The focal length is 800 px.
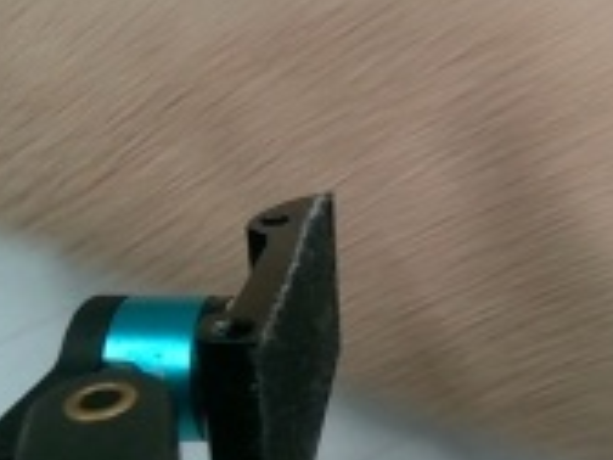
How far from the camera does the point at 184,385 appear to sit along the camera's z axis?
79 millimetres

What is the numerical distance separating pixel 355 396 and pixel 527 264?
4.3cm

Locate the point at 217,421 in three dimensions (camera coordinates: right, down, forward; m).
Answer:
(-0.008, 0.017, 0.074)

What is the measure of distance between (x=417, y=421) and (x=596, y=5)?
0.362 feet

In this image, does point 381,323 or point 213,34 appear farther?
point 213,34

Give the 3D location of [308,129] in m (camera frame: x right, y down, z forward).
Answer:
(0.001, -0.023, 0.184)

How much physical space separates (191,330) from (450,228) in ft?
0.30

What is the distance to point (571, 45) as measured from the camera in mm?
180

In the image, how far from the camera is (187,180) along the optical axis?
7.22 inches

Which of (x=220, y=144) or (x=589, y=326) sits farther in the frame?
(x=220, y=144)

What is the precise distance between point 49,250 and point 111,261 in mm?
15

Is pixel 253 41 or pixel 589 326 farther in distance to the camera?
pixel 253 41

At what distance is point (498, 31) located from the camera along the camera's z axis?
186 mm

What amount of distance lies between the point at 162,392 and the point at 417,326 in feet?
0.29

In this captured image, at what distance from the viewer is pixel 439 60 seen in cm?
18.6

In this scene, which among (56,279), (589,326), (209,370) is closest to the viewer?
(209,370)

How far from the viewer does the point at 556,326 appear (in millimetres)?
147

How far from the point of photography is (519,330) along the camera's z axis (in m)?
0.15

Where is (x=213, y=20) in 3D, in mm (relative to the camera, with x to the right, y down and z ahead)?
(-23, -53, 206)

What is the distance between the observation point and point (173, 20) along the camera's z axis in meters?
0.21

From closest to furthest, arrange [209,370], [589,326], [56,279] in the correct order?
[209,370], [589,326], [56,279]

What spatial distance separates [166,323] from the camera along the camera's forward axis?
84mm
